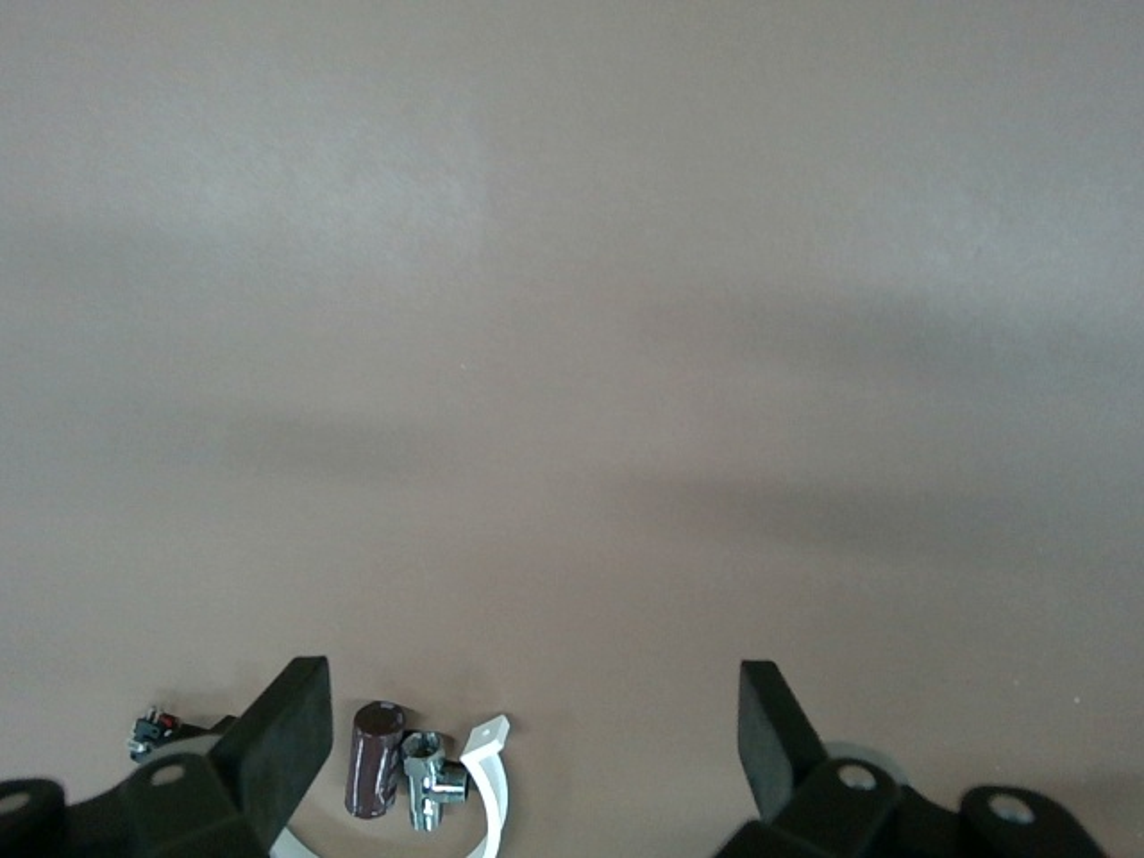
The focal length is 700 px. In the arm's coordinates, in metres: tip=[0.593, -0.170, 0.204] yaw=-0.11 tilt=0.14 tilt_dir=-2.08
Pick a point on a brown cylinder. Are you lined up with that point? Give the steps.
Brown cylinder: pixel (379, 723)
Where the gripper would land: (579, 468)
Offset right in the picture ≈ -0.119 m
Offset up in the picture ≈ -0.152 m
Picture right, in the arm's axes = (cos(yaw), sin(yaw)) = (cos(-0.11), sin(-0.11)) = (0.994, -0.110)
Picture up, in the arm's axes = (-sin(yaw), cos(yaw)) = (0.110, 0.994)
Move = offset right × picture right + offset up × picture up = -0.119 × (0.994, -0.110) + (-0.152) × (0.110, 0.994) = (-0.135, -0.138) m
New position = tip + move = (0.593, -0.170) + (-0.135, -0.138) = (0.458, -0.308) m
Length of the move = √((-0.135)² + (-0.138)²) = 0.193 m
Lined up (within 0.02 m)? 0.193 ≥ 0.02, so no
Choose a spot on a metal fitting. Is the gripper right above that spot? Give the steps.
Metal fitting: pixel (438, 782)
Where the gripper would land: (579, 468)
Offset right in the picture ≈ -0.087 m
Offset up in the picture ≈ -0.191 m
Picture right, in the arm's axes = (cos(yaw), sin(yaw)) = (cos(-0.11), sin(-0.11)) = (0.994, -0.110)
Picture up, in the arm's axes = (-sin(yaw), cos(yaw)) = (0.110, 0.994)
Move = offset right × picture right + offset up × picture up = -0.087 × (0.994, -0.110) + (-0.191) × (0.110, 0.994) = (-0.107, -0.180) m
New position = tip + move = (0.593, -0.170) + (-0.107, -0.180) = (0.486, -0.350) m
Length of the move = √((-0.107)² + (-0.180)²) = 0.209 m
Lined up (within 0.02 m)? 0.209 ≥ 0.02, so no
